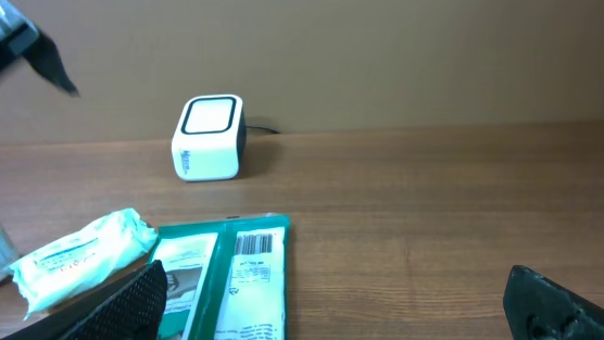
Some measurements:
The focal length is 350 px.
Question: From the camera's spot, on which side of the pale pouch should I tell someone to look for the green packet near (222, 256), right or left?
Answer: Right

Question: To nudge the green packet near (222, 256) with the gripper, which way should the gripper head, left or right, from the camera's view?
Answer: Left

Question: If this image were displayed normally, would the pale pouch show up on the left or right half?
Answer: Left

